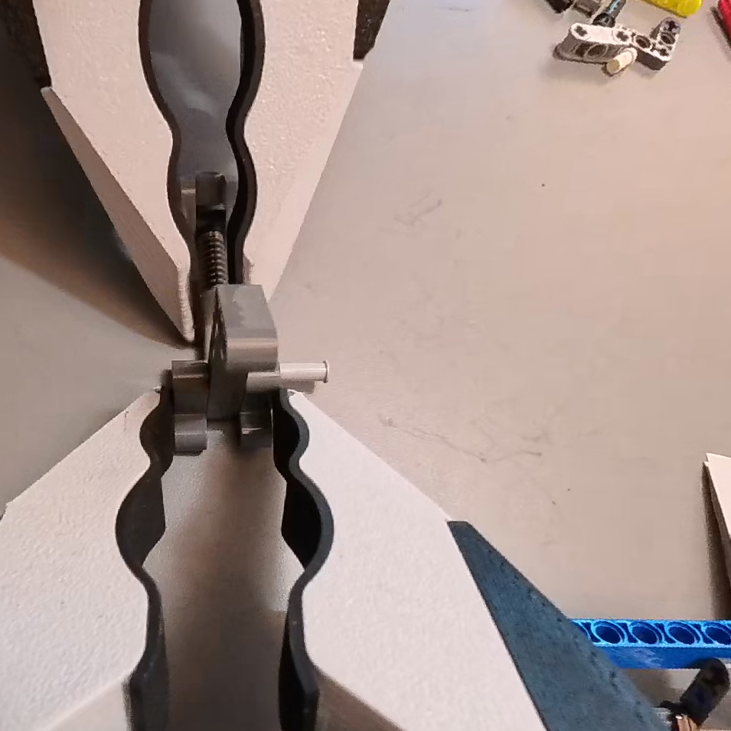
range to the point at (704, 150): 10 in.
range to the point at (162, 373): 6 in.
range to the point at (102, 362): 6 in.
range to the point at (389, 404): 7 in.
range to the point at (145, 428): 4 in.
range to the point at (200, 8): 8 in.
